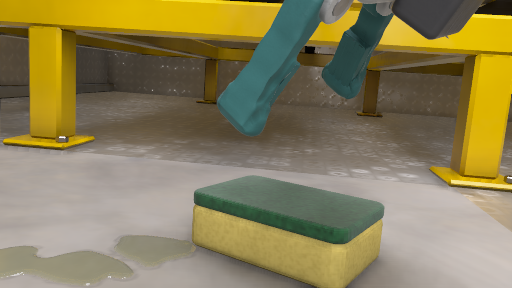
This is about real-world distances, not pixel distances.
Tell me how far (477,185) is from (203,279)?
1.125ft

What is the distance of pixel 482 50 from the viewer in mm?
451

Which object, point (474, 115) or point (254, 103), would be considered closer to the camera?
point (254, 103)

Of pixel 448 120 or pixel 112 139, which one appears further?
pixel 448 120

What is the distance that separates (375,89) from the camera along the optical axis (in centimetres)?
132.3

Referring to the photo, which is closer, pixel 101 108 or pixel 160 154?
pixel 160 154

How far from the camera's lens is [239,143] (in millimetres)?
650

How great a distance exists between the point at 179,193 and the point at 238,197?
12.8cm

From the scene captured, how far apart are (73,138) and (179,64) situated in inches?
45.29

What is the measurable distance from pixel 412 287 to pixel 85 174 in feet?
0.97

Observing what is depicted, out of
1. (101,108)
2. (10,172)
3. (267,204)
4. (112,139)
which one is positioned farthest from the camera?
(101,108)

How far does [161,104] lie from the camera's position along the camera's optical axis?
1.25 m

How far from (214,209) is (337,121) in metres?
0.90

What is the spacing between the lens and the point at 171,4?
18.93 inches

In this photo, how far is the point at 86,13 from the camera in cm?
49.3

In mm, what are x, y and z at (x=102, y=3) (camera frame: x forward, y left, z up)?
(490, 169, 155)

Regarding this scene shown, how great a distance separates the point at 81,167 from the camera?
1.399ft

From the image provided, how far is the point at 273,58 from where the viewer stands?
18.4 centimetres

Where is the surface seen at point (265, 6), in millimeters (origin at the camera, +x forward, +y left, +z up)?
(469, -10, 145)

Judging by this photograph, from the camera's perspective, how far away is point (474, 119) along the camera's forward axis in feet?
1.51

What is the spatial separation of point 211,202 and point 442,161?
47.0 cm

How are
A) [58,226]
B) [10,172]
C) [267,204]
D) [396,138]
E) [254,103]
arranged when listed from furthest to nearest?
[396,138]
[10,172]
[58,226]
[267,204]
[254,103]

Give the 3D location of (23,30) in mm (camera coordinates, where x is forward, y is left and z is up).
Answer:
(812, 425, 207)
